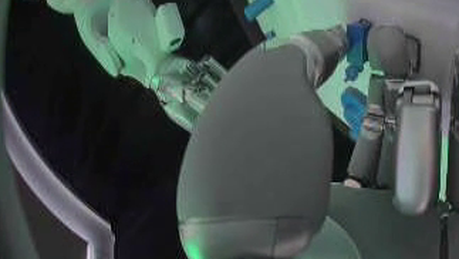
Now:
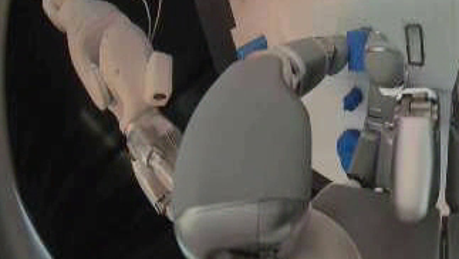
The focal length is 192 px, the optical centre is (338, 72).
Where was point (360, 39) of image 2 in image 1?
[358, 37]
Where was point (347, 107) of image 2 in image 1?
[349, 78]
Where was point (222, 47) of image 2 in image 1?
out of view
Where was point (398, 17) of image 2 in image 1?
[399, 22]
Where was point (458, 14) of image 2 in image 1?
out of view
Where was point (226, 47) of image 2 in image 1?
out of view
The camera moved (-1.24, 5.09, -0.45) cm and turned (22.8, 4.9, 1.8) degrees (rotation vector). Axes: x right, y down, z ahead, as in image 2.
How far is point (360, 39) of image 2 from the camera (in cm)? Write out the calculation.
Match in image 1: (358, 37)
Lens distortion: too large to triangulate
Depth ≈ 13.2 cm
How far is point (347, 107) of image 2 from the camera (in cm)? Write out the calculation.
Match in image 1: (349, 78)
Lens distortion: too large to triangulate
Depth ≈ 17.1 cm
